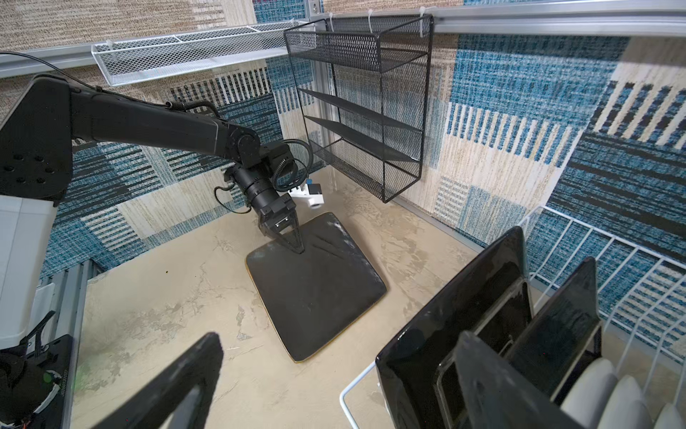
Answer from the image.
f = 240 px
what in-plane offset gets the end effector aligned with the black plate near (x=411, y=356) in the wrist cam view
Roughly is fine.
6 cm right / 9 cm down

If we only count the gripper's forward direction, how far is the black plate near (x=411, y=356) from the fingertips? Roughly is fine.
about 6 cm

